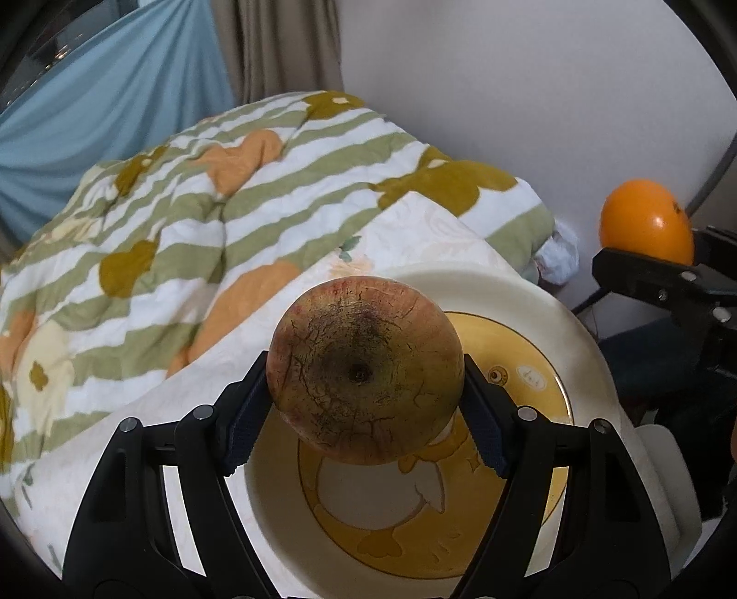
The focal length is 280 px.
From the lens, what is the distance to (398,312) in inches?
3.34

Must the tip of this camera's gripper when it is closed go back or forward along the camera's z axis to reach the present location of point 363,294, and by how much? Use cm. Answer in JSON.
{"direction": "back", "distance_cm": 4.3}

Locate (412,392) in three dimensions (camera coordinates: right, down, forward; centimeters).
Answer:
(1.3, 3.2, 7.7)

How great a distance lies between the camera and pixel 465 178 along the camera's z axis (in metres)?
0.383

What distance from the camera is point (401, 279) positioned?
15.3cm

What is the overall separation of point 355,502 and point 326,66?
4.111 ft

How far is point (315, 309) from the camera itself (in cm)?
8.7

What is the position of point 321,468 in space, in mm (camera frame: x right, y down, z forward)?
(-23, 96, 122)

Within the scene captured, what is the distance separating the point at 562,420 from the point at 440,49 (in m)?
0.809

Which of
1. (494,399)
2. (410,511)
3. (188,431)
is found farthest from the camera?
(410,511)

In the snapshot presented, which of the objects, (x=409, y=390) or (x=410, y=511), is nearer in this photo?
(x=409, y=390)

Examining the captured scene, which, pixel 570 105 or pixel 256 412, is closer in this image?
pixel 256 412

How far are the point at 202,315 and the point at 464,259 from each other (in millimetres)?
360

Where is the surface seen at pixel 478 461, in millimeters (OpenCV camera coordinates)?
(60, 97, 122)

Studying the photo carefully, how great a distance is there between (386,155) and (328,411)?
1.942ft

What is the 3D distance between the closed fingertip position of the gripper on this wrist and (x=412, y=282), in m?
0.049

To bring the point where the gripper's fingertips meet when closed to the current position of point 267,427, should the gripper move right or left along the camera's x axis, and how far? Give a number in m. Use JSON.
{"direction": "left", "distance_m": 0.046}

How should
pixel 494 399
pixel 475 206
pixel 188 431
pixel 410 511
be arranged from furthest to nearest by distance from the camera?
pixel 475 206 > pixel 410 511 > pixel 494 399 > pixel 188 431

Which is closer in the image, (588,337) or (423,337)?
(423,337)

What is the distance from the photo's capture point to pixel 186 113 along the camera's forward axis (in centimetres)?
87.9

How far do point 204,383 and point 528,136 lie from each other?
28.16 inches

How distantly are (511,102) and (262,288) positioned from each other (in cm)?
64.1

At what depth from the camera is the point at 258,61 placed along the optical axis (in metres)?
0.782

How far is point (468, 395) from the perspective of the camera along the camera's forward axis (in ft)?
0.293

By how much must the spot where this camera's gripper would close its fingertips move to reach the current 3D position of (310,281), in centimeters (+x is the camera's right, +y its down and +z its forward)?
(-4.0, -3.5, 7.1)

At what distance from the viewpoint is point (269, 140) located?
59.6 centimetres

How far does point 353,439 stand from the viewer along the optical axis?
7.3cm
